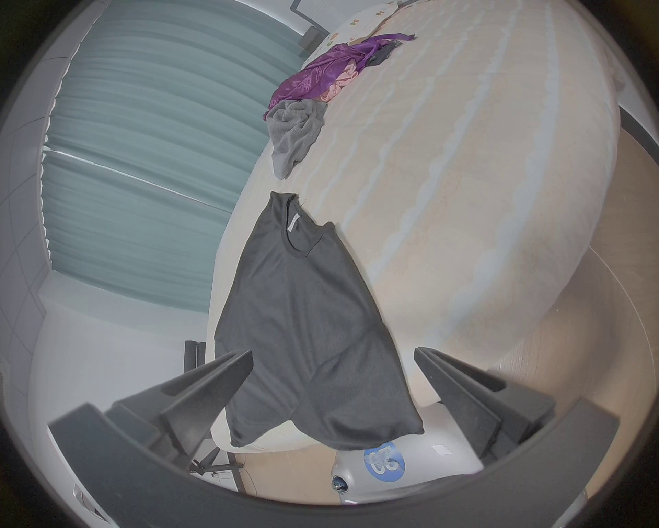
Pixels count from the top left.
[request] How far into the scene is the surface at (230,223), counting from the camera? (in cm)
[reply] Around 115.9 cm.
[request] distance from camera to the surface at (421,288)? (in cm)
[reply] It's 12.6 cm away.
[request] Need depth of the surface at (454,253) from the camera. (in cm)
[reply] Roughly 11.2 cm from the viewpoint.
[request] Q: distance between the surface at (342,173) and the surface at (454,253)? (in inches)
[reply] Close to 7.6 in.
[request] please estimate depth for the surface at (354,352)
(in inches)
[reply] Maybe 5.8 in.
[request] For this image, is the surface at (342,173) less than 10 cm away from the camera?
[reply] No
